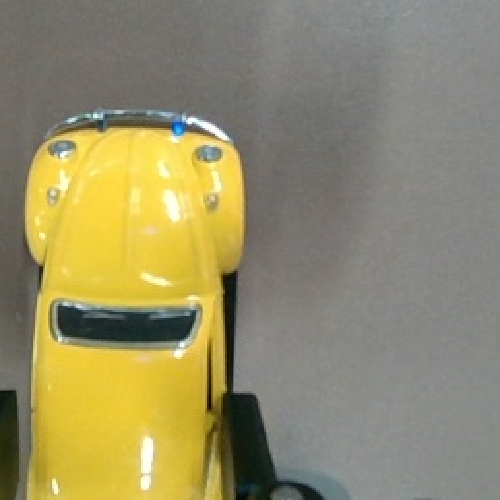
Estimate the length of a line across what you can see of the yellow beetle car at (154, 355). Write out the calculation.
True span ~ 3.9 cm
Edges: (33, 355), (231, 355)
Apparent span = 231 - 33 = 198 px
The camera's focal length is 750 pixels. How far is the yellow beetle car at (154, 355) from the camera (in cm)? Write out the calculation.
Distance = focal length * true span / apparent span = 750 * 3.9 / 198 = 14.8 cm
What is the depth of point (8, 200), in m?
0.174
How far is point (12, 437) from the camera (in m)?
0.156
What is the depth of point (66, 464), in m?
0.142
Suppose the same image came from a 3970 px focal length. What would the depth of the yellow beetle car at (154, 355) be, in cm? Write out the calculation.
Distance = focal length * true span / apparent span = 3970 * 3.9 / 198 = 78.2 cm
